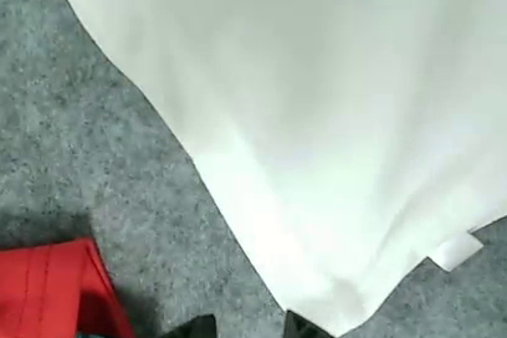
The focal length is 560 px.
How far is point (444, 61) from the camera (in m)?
0.168
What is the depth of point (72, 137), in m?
0.176
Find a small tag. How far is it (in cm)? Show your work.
Location: (459, 249)
Edge pixels: (438, 264), (473, 237)
Size in pixels = sqrt((473 - 438)^2 + (264 - 237)^2) = 44 px
True size: about 1.5 cm
Depth = focal length * true size / size in pixels = 560 * 1.5 / 44 = 19.1 cm
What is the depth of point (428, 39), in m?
0.166
